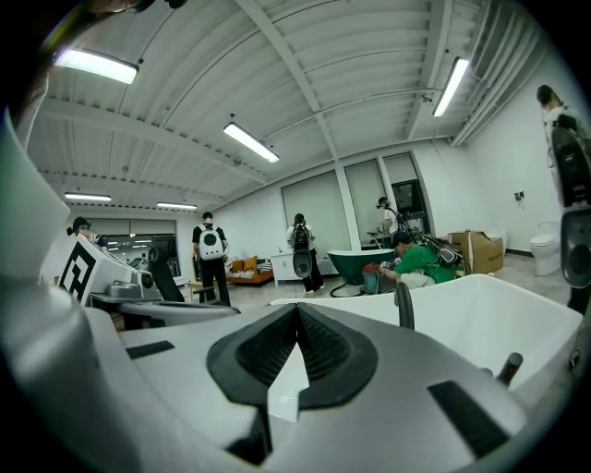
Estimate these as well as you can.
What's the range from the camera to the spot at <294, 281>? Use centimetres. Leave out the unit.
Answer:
347.9
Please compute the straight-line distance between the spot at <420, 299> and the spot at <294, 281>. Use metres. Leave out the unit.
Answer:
3.067
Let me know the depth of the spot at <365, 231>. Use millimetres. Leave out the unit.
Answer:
3173
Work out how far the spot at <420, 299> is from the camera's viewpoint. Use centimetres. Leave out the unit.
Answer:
63.1
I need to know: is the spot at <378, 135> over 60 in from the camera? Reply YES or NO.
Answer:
YES
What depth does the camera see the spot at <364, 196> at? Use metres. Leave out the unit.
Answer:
3.128
